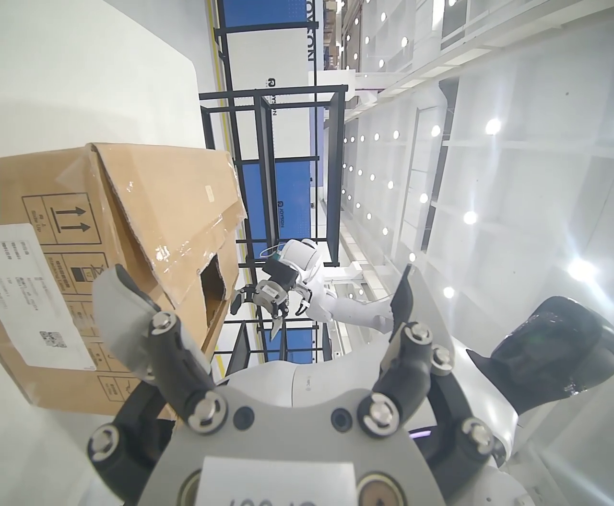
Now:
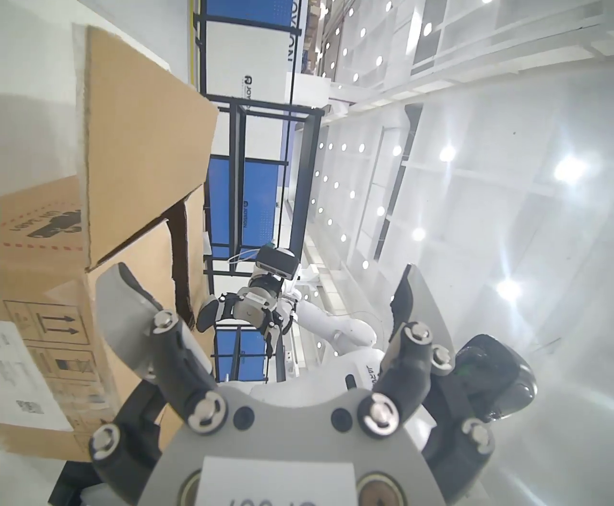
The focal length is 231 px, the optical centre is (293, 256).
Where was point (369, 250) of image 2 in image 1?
[414, 241]
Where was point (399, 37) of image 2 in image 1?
[423, 13]
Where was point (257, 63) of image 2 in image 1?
[279, 63]
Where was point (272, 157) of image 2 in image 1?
[302, 154]
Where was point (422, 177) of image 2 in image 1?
[468, 155]
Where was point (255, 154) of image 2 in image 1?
[284, 153]
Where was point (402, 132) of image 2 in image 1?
[439, 110]
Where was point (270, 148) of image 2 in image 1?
[299, 146]
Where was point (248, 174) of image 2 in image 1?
[279, 174]
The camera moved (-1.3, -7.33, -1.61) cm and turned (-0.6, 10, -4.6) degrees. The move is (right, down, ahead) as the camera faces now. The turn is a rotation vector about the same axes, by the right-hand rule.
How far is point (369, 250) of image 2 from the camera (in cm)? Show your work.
Same point in image 1: (414, 241)
Lens distortion: small
Corrected for the turn = (414, 241) rotated by (0.6, -10, 4.6) degrees = (367, 247)
Parallax in y = 247 - 250 = -3 px, too small to triangulate
Estimated depth ≈ 625.5 cm
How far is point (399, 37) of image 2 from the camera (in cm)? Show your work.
Same point in image 1: (423, 13)
Lens distortion: too large to triangulate
Estimated depth ≈ 431.6 cm
